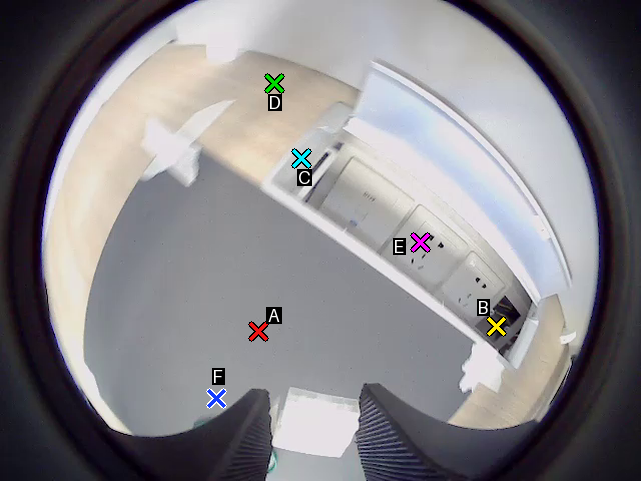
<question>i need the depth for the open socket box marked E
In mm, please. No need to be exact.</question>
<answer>315 millimetres.</answer>
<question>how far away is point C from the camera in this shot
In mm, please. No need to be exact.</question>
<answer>221 millimetres.</answer>
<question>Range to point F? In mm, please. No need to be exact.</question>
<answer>182 millimetres.</answer>
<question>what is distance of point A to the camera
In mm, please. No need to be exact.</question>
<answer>194 millimetres.</answer>
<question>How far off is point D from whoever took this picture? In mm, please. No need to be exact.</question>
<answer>226 millimetres.</answer>
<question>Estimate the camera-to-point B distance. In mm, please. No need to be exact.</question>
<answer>351 millimetres.</answer>
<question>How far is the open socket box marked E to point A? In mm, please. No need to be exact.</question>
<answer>210 millimetres.</answer>
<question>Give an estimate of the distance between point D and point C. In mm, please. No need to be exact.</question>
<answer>95 millimetres.</answer>
